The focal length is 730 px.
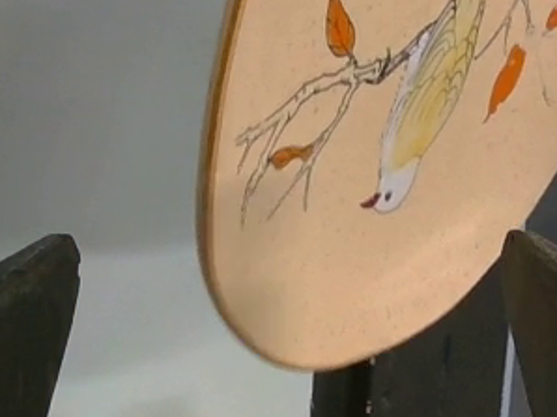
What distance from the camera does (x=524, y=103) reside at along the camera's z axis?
0.26 meters

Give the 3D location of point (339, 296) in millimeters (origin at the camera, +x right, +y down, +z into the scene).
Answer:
(18, 25, 213)

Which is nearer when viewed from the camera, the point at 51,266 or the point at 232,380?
the point at 51,266

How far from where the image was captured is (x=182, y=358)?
0.36m

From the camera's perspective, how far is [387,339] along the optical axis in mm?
236

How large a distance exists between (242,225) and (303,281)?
35 mm

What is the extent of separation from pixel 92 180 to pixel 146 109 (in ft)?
0.13

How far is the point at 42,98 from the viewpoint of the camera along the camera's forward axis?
0.30 metres

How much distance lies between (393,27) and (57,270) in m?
0.11

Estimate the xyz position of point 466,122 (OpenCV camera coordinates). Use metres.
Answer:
(0.062, -0.029, 0.239)

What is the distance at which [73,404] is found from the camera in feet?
1.08

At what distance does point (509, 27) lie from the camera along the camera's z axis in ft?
0.77

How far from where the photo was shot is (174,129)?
13.22 inches

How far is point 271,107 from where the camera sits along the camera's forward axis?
0.546ft

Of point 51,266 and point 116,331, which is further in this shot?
point 116,331

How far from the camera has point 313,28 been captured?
0.548 feet

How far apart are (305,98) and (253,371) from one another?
0.24 meters

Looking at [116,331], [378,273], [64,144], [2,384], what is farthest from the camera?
[116,331]

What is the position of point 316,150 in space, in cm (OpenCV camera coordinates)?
(1.0, -1.5, 18.7)

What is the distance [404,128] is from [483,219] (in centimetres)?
6.4

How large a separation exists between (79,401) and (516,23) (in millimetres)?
241

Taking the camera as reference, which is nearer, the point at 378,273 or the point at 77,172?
the point at 378,273

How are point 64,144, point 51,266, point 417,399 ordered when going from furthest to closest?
point 417,399
point 64,144
point 51,266
